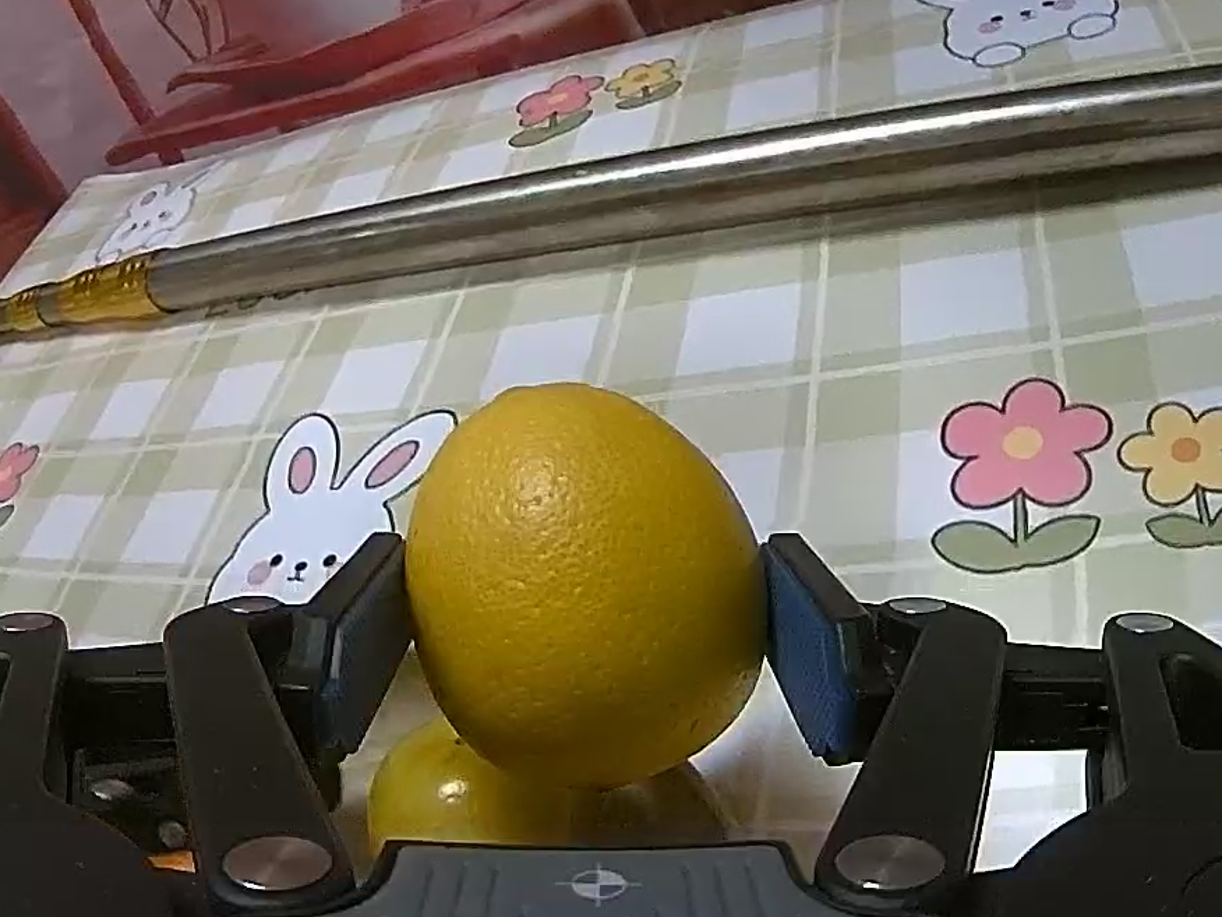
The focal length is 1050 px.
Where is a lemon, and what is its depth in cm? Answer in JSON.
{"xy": [586, 582], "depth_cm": 11.6}
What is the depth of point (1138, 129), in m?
0.278
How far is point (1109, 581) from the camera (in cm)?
20.8
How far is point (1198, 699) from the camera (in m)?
0.072
